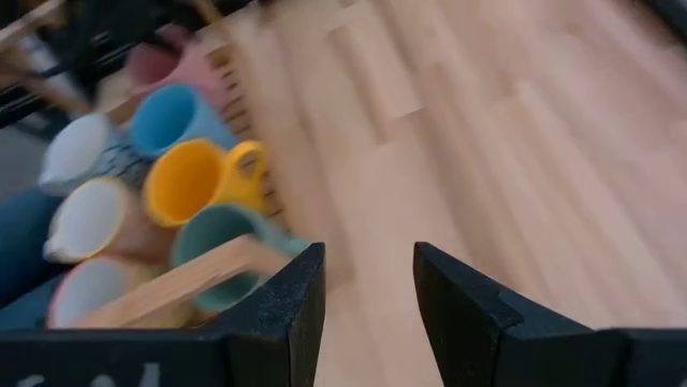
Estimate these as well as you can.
The camera is separated from the surface at (101, 311) by 0.225 m.
The camera is separated from the surface at (298, 154) by 0.431 m.
Comparing the surface at (528, 127) and the surface at (222, 87), the more distant object is the surface at (222, 87).
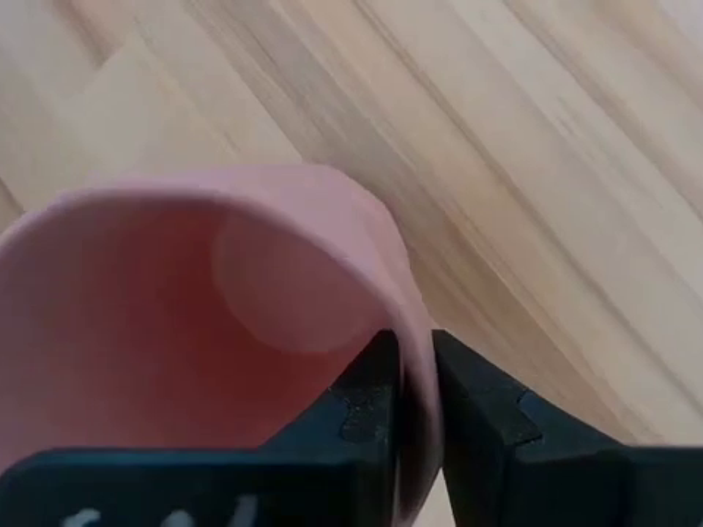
The camera is separated from the surface at (421, 262) by 0.173 m.
The camera is separated from the surface at (655, 362) by 0.155 m.
Comparing the surface at (406, 390) and the surface at (230, 158), the more distant object is the surface at (230, 158).
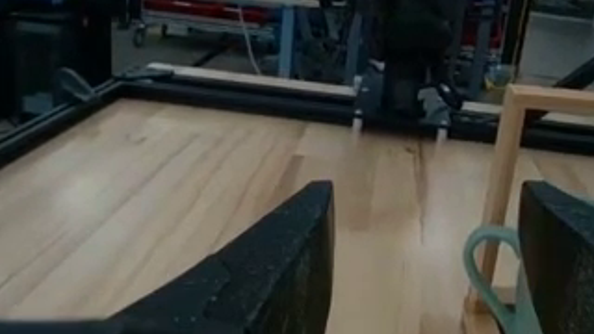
The camera is separated from the surface at (49, 199) by 0.506 m.
The camera is separated from the surface at (336, 169) by 0.592 m.
Comparing the surface at (73, 310) and the surface at (36, 177), the more distant object is the surface at (36, 177).
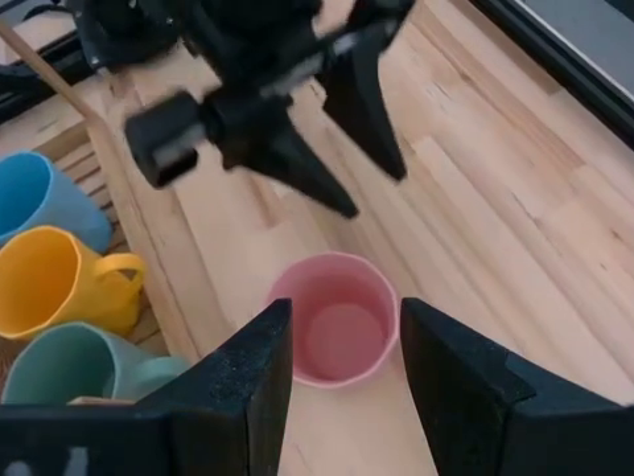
The camera is separated from the surface at (168, 60) by 0.543 m.
The camera is separated from the surface at (332, 403) by 0.340 m.
Comparing the surface at (175, 288) and the surface at (345, 352), the more distant object is the surface at (175, 288).
